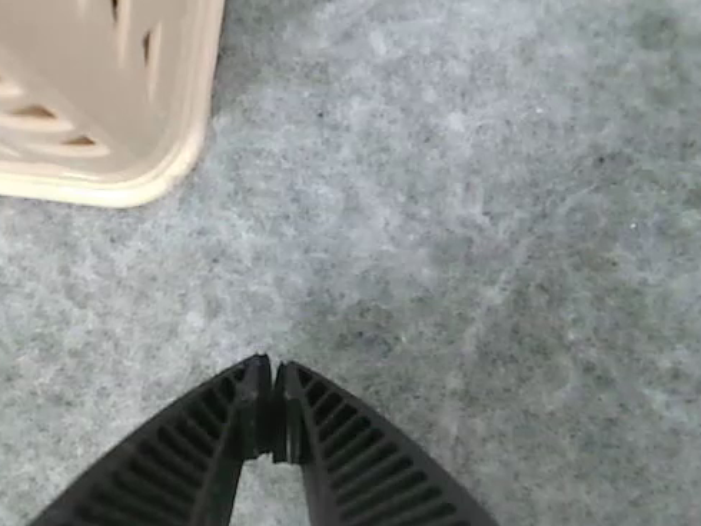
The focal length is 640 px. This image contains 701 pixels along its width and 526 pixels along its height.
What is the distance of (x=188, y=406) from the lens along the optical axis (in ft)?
0.344

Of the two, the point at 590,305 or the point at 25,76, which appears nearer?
the point at 25,76

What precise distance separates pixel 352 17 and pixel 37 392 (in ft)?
0.350

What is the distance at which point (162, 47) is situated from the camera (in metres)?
0.117

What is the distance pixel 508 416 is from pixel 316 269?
0.051 metres

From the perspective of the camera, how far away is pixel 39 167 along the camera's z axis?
0.133 metres

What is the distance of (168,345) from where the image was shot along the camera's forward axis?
5.40 inches

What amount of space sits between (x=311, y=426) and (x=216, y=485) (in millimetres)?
18

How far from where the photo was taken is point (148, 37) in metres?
0.111

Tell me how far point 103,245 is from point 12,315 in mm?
25

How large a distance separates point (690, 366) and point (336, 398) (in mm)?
76

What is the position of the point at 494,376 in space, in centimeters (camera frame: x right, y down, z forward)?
(3.0, 2.4, 13.6)

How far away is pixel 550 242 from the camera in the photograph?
139mm

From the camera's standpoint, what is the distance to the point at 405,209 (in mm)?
140

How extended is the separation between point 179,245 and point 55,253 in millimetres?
27

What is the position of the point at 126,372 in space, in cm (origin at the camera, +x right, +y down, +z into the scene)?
(-4.8, 2.4, 13.7)

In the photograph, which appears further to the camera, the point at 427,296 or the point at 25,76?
the point at 427,296

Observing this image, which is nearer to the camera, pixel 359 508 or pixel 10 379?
pixel 359 508

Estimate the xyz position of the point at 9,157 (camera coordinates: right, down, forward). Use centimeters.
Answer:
(-6.8, -2.1, 12.7)

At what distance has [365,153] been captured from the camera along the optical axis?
0.464ft

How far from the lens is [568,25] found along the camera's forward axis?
144 millimetres
